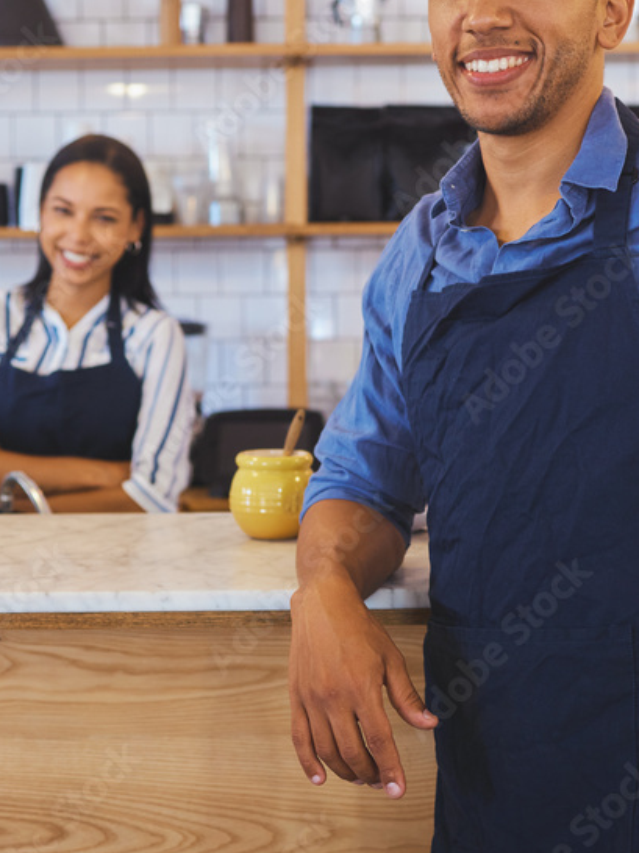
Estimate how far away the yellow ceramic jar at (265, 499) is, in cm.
176.0
